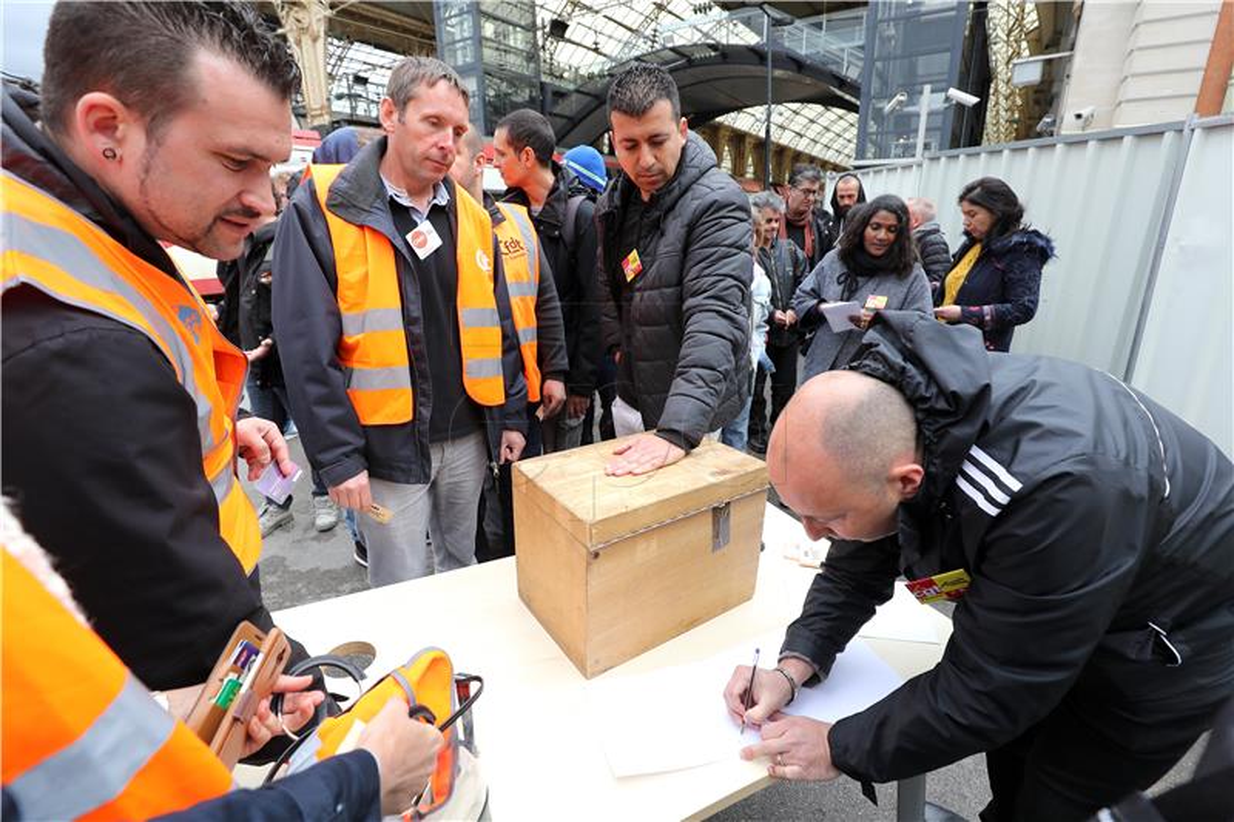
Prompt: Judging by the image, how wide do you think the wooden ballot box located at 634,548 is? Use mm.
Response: Looks like 406 mm.

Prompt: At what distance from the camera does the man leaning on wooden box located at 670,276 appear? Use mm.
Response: Its depth is about 1570 mm.

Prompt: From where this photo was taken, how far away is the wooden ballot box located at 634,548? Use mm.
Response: Maybe 1078 mm.

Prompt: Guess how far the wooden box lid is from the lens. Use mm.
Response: Roughly 1081 mm from the viewpoint.

